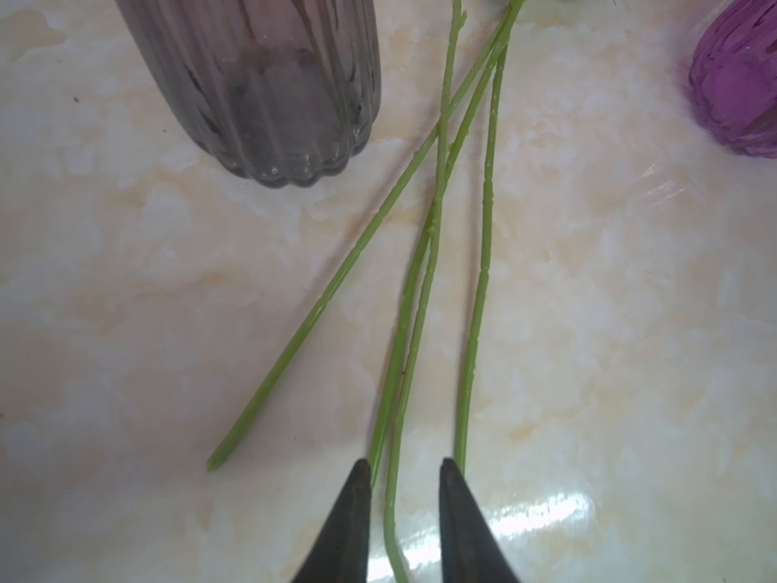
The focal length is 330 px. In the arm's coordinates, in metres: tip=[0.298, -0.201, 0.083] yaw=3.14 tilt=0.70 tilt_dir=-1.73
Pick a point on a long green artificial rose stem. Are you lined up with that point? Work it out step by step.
Long green artificial rose stem: pixel (225, 448)
Going straight down, the gripper lands at: (380, 433)
Offset right in the image ~ -0.073 m
Offset up in the image ~ -0.005 m
Image right, in the arm's axes = (cos(yaw), sin(yaw)) = (cos(3.14), sin(3.14)) = (-1.000, 0.002)
Image up, in the arm's axes = (-sin(yaw), cos(yaw)) = (-0.002, -1.000)
Move = offset right * image right + offset up * image up = -0.073 * (-1.000, 0.002) + (-0.005) * (-0.002, -1.000) = (0.073, 0.005) m
Goal = tip + move = (0.298, -0.201) + (0.073, 0.005) = (0.371, -0.196) m
Distance to move = sqrt(0.073**2 + 0.005**2) = 0.073 m
Lined up (within 0.02 m)? 0.073 >= 0.02, so no
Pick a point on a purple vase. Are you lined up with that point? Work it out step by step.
Purple vase: pixel (264, 71)
Going straight down, the gripper lands at: (380, 433)
Offset right in the image ~ -0.047 m
Offset up in the image ~ 0.127 m
Image right, in the arm's axes = (cos(yaw), sin(yaw)) = (cos(3.14), sin(3.14)) = (-1.000, 0.002)
Image up, in the arm's axes = (-sin(yaw), cos(yaw)) = (-0.002, -1.000)
Move = offset right * image right + offset up * image up = -0.047 * (-1.000, 0.002) + 0.127 * (-0.002, -1.000) = (0.047, -0.127) m
Goal = tip + move = (0.298, -0.201) + (0.047, -0.127) = (0.345, -0.328) m
Distance to move = sqrt(0.047**2 + (-0.127)**2) = 0.135 m
Lined up (within 0.02 m)? 0.135 >= 0.02, so no
